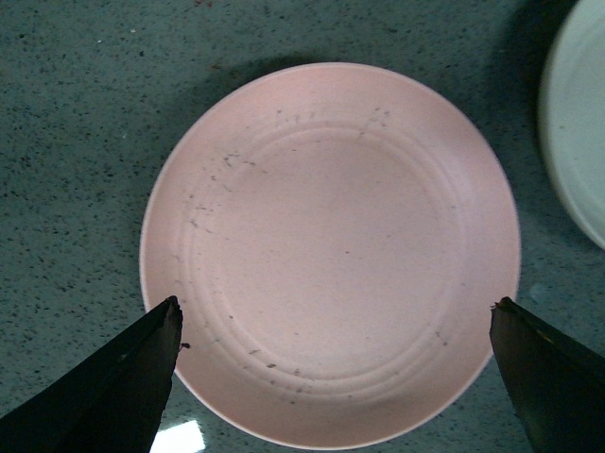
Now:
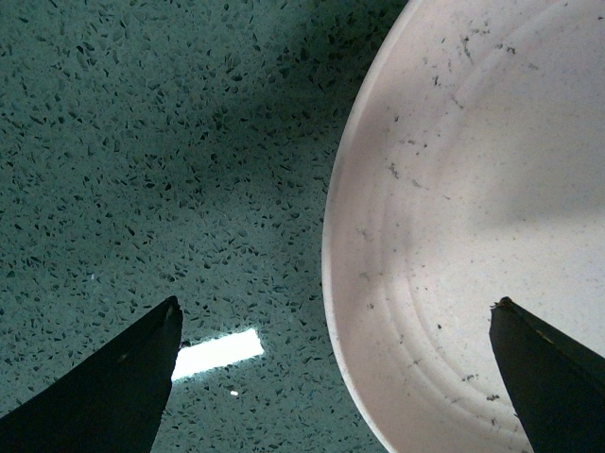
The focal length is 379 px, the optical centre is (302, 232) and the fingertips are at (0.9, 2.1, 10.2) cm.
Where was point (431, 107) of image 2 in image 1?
[212, 190]
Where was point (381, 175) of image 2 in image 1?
[186, 225]
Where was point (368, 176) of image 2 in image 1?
[177, 225]
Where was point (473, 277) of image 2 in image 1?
[247, 285]
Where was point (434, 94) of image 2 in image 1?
[213, 184]
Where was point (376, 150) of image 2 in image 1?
[181, 212]
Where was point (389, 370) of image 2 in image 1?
[196, 342]
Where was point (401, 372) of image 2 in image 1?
[206, 345]
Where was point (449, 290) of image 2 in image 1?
[234, 293]
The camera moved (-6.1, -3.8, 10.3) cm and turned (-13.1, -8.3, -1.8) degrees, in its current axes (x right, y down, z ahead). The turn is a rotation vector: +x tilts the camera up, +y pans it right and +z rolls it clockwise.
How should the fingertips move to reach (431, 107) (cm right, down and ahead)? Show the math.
Same point in image 1: (212, 190)
Lens distortion: small
Without the rotation = (212, 190) rotated by (13.1, 8.3, 1.8) degrees = (268, 98)
Parallax in x = 268 - 431 = -163 px
Pixels from centre = 268 - 302 = -34 px
Depth = (focal length × move right - pixels from centre × move ahead) / parallax = (379 × (-6.1) - (-34) × 10.3) / (-163) = (-2311.9 - (-350.2)) / (-163) = -1961.7 / (-163) = 12.0 cm
Right of the camera = (x - centre x) × depth / focal length = (431 - 302) × 12.0 / 379 = 4.1 cm
Down from the camera = (y - centre y) × depth / focal length = (107 - 232) × 12.0 / 379 = -4.0 cm
From the fingertips = (right, down, depth) - fingertips = (4.1, -4.0, 12.0) - (0.9, 2.1, 10.2) = (3.2, -6.1, 1.8) cm
Would the fingertips close on that exact spot? no
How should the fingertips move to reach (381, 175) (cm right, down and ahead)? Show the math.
Same point in image 1: (186, 225)
Lens distortion: small
Without the rotation = (186, 225) rotated by (13.1, 8.3, 1.8) degrees = (243, 135)
Parallax in x = 243 - 381 = -138 px
Pixels from centre = 243 - 302 = -59 px
Depth = (focal length × move right - pixels from centre × move ahead) / parallax = (379 × (-6.1) - (-59) × 10.3) / (-138) = (-2311.9 - (-607.7)) / (-138) = -1704.2 / (-138) = 12.3 cm
Right of the camera = (x - centre x) × depth / focal length = (381 - 302) × 12.3 / 379 = 2.6 cm
Down from the camera = (y - centre y) × depth / focal length = (175 - 232) × 12.3 / 379 = -1.8 cm
From the fingertips = (right, down, depth) - fingertips = (2.6, -1.8, 12.3) - (0.9, 2.1, 10.2) = (1.7, -3.9, 2.1) cm
Would the fingertips close on that exact spot? no
